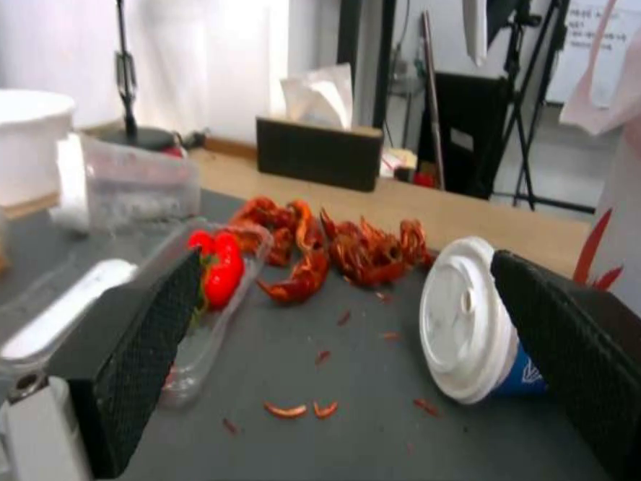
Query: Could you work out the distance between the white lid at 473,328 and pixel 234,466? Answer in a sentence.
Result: My estimate is 16.9 centimeters.
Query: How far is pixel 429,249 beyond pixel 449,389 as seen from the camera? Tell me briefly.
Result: By about 21.1 centimeters.
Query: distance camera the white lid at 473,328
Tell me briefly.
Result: 23.5 centimeters, roughly.
